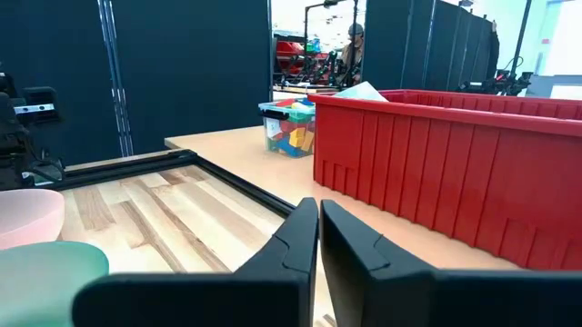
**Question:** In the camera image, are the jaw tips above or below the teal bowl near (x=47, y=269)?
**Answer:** above

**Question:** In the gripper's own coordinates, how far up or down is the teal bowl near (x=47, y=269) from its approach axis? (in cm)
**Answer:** 14.8 cm down

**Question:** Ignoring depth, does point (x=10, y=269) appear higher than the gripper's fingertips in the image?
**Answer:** no

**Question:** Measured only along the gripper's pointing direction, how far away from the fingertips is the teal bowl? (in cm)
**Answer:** 14.3 cm

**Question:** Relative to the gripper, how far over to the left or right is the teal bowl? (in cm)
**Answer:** 25.8 cm to the left

